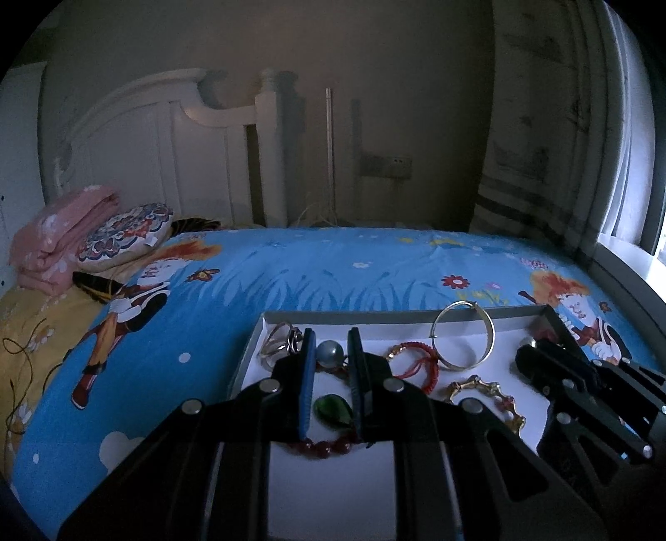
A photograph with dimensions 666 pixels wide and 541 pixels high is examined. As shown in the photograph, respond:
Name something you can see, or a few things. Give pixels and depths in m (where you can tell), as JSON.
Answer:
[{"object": "green drop pendant", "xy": [333, 410], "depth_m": 0.158}, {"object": "blue cartoon-print bedsheet", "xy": [333, 271], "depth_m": 0.330}, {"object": "grey bead", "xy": [331, 354]}, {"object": "curtain", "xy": [541, 125]}, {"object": "patterned cushion", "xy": [125, 233], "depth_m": 0.531}]

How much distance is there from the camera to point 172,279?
30.6 centimetres

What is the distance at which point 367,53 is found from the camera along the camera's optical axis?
0.613 meters

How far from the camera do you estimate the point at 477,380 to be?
0.548ft

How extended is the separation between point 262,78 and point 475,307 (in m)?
0.872

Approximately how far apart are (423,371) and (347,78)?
34.24 inches

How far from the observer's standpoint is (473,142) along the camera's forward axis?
28.67 inches

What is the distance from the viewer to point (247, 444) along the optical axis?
0.049 metres

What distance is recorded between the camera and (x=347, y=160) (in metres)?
0.813

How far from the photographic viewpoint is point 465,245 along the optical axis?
0.396 meters

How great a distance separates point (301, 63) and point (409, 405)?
95.1 cm

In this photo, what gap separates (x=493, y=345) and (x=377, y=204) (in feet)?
2.506

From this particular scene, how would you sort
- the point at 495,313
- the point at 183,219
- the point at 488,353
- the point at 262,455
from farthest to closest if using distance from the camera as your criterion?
the point at 183,219 → the point at 495,313 → the point at 488,353 → the point at 262,455

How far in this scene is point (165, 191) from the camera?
0.847 metres

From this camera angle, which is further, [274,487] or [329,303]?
[329,303]

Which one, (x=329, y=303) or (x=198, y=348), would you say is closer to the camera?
(x=198, y=348)

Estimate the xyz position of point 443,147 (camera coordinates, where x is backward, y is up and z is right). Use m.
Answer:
(-0.758, 0.439, 0.386)

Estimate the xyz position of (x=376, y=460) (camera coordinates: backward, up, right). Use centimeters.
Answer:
(-12.9, -11.8, 2.8)
